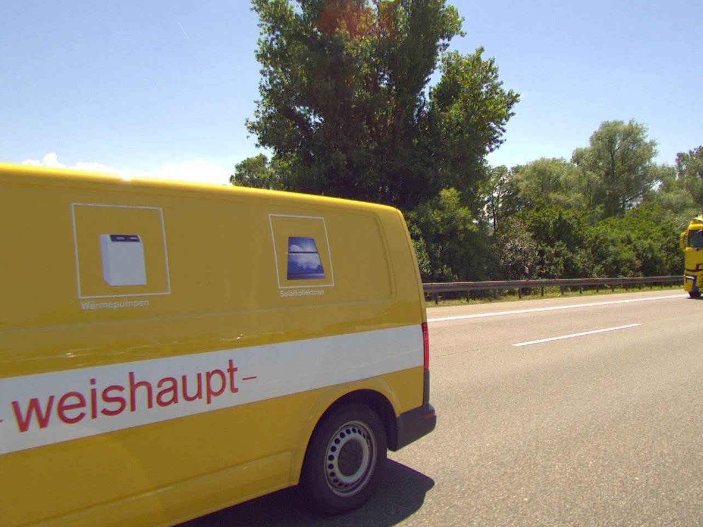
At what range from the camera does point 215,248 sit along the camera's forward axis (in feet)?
9.14

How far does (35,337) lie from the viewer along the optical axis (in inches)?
83.0

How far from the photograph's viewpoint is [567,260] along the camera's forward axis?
32.0 metres

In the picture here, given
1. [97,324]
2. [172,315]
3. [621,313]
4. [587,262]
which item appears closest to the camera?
[97,324]

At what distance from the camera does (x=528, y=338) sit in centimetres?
1093

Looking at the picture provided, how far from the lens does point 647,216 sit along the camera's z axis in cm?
4536

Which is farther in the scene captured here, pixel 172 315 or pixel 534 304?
pixel 534 304

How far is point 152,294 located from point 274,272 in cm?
71

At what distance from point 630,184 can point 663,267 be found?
2069 cm

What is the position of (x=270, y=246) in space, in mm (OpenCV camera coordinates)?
(-453, -89, 3010)

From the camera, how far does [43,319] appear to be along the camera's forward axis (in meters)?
2.34

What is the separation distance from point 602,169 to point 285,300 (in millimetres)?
60662

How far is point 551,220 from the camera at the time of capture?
113 feet

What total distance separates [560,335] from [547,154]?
183 feet

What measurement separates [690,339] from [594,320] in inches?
135

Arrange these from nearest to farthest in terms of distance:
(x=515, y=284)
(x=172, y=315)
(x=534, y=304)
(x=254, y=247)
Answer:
(x=172, y=315) < (x=254, y=247) < (x=534, y=304) < (x=515, y=284)

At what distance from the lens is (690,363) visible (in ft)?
27.6

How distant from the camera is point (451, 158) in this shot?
2966 cm

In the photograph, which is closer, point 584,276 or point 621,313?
point 621,313

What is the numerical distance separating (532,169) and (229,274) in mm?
61365

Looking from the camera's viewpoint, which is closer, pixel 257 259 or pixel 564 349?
pixel 257 259

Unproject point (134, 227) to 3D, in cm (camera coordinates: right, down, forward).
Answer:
(-101, -16, 251)

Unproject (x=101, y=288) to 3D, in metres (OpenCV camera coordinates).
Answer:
(-1.16, 0.11, 2.48)
